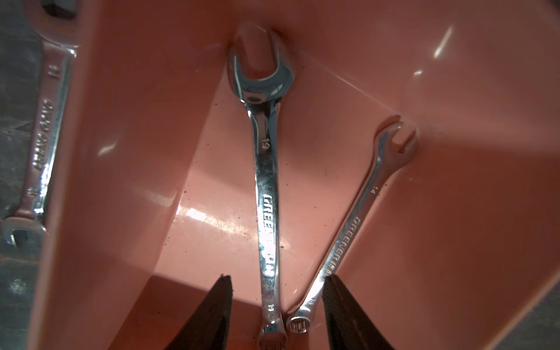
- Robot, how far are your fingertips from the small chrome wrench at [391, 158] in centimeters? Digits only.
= 10.8
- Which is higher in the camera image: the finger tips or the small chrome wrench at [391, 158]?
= the small chrome wrench at [391, 158]
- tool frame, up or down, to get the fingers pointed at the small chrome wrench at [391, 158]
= up
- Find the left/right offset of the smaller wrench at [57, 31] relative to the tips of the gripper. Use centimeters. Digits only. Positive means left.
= 10.7
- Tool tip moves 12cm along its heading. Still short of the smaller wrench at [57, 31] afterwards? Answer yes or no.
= no
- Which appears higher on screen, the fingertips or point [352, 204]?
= point [352, 204]
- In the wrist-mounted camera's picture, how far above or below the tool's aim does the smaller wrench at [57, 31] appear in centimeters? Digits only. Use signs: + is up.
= 10.3
